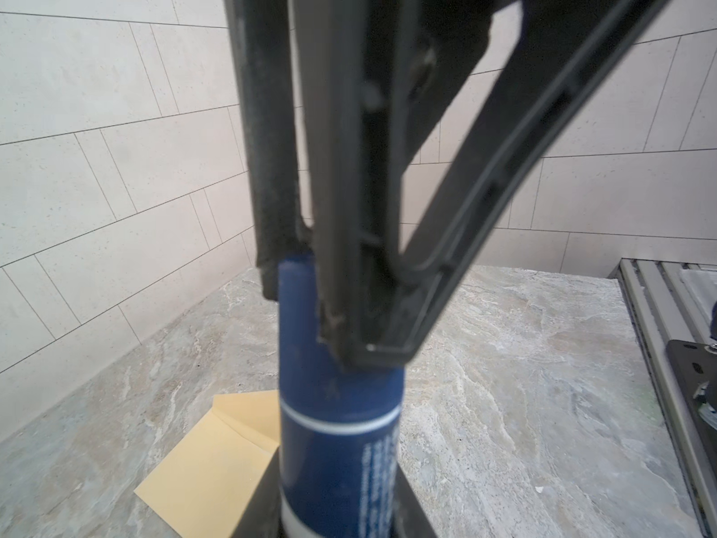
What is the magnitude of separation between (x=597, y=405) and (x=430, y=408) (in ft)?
0.568

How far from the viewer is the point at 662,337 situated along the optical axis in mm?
425

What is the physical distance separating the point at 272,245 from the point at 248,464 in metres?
0.336

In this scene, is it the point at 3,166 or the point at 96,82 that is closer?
the point at 3,166

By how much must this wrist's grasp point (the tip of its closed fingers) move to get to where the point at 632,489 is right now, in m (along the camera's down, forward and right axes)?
(0.121, 0.185, 0.246)

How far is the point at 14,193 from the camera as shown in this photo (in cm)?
37.4

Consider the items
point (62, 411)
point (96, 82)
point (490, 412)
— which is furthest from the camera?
point (96, 82)

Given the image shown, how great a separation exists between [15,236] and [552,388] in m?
0.728

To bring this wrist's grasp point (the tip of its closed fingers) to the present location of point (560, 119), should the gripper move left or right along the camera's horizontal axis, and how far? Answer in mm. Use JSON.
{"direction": "right", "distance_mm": 41}

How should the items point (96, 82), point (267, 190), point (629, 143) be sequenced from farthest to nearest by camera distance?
point (629, 143) > point (96, 82) > point (267, 190)

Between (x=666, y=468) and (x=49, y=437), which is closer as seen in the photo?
(x=666, y=468)

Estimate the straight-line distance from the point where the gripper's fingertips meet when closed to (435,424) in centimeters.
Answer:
28.4

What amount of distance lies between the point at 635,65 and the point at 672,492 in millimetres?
494

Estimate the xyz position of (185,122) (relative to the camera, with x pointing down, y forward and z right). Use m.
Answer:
(-0.272, 0.580, -0.347)

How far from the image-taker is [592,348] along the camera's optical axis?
415mm

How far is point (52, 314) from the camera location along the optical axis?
41.6cm

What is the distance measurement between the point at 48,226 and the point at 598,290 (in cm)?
85.5

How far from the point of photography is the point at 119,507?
0.277 m

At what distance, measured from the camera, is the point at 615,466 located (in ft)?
0.958

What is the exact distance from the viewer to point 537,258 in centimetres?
63.6

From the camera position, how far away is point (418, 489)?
28.1 cm

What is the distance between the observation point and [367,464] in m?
0.057

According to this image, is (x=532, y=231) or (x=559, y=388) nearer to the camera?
(x=559, y=388)

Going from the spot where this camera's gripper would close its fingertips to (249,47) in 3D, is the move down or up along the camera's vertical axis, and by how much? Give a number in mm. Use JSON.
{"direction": "up", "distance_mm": 93}

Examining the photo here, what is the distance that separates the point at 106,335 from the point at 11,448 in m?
0.183

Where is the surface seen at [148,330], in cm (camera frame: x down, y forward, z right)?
(11.4, 54.8, -41.7)

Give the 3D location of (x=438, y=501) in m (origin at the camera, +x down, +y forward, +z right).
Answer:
(0.198, 0.272, 0.071)
